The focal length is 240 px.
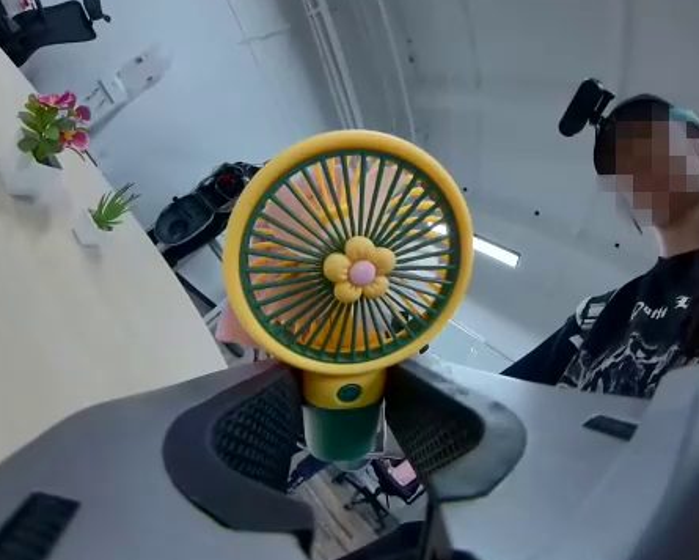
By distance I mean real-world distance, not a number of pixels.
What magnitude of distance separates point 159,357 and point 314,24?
303.7cm

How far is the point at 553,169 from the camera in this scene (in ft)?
6.835

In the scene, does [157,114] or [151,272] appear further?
[157,114]

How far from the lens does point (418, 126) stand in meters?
3.057

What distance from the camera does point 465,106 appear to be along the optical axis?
2.313 meters

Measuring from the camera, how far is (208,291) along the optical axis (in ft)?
9.293

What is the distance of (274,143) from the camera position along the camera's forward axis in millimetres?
2498

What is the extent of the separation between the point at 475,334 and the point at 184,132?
481.9 centimetres

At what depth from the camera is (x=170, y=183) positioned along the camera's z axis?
1956 mm

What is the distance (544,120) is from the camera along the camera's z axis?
1.772 m

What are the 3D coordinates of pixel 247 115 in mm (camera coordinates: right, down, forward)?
(-1133, -1785, 2108)

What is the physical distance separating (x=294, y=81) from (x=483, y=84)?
7.312 feet

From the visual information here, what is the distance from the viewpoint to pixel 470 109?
2.307m

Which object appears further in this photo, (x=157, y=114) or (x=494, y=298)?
(x=494, y=298)

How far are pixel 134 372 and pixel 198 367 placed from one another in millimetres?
171

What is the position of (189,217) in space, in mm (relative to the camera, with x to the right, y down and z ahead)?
(-1377, -497, 1753)

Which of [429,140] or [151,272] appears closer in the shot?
[151,272]
